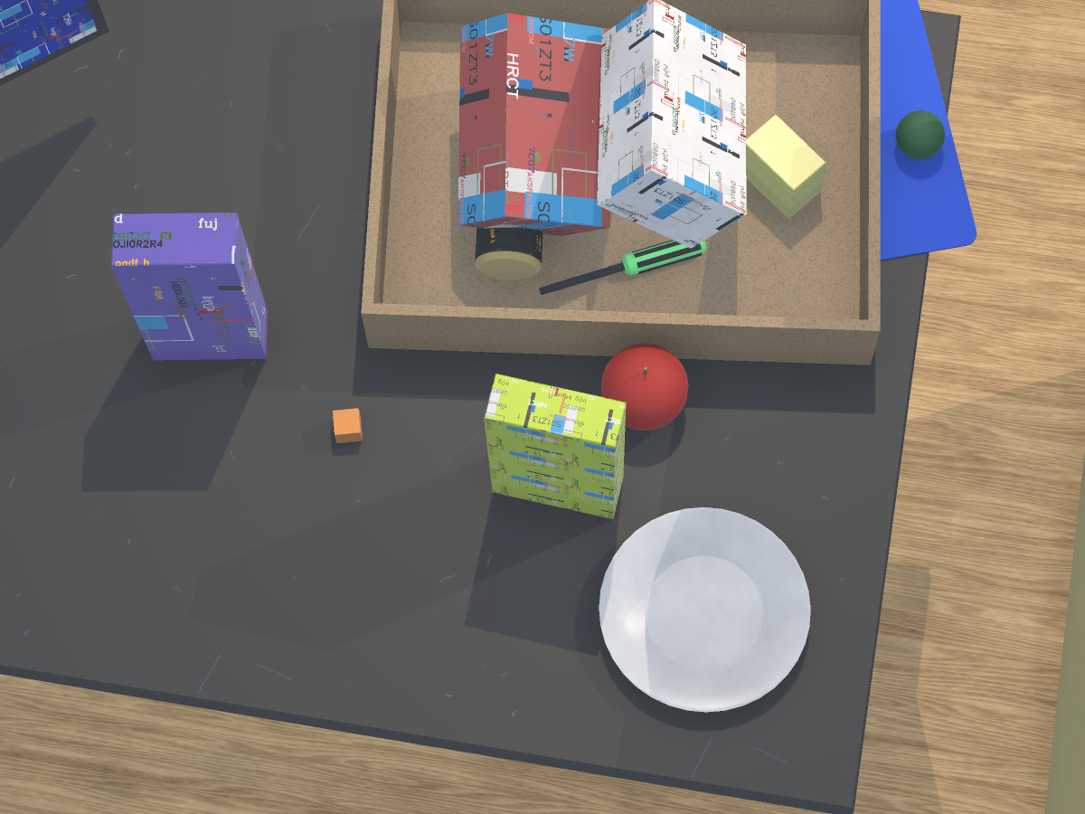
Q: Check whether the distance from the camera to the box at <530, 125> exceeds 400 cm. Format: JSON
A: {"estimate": false}
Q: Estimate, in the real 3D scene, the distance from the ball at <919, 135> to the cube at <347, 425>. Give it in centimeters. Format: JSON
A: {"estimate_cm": 52}
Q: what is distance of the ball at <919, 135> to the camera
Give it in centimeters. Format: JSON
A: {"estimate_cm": 211}
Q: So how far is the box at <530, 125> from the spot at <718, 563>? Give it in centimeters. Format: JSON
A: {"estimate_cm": 37}
